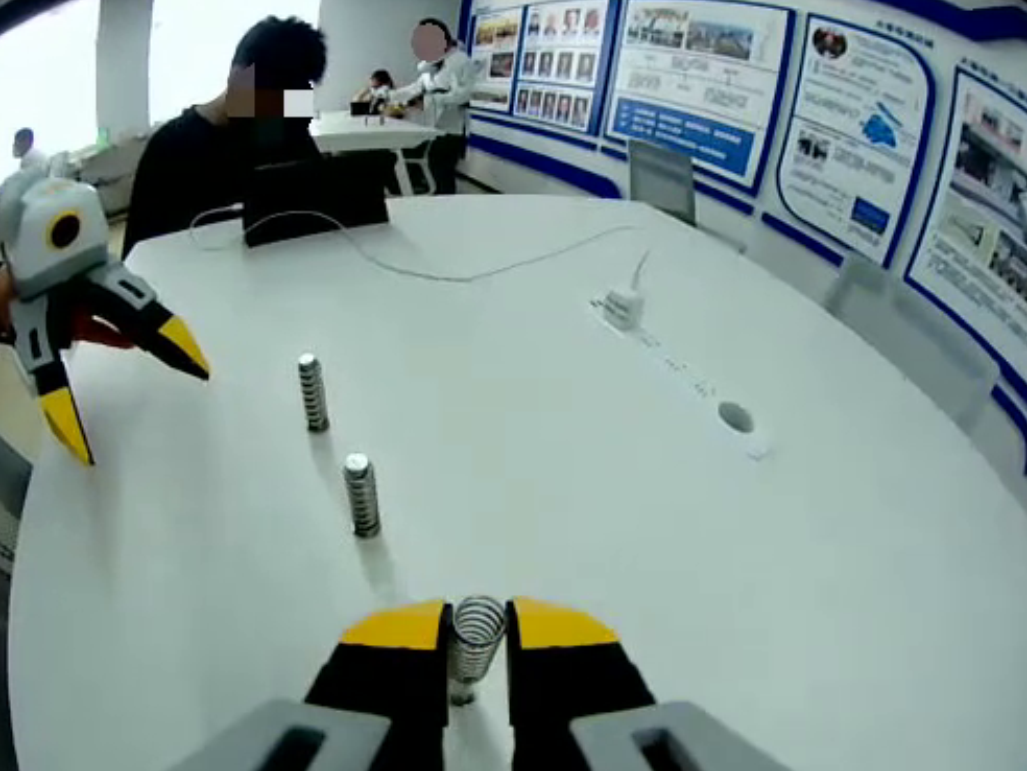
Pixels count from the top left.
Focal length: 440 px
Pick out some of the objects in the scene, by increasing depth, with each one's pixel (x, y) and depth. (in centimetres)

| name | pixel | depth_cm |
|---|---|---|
| white power plug | [623, 308] | 43.6 |
| black laptop | [349, 189] | 58.1 |
| gray mesh chair | [660, 176] | 168.0 |
| blue white poster board | [495, 34] | 297.5 |

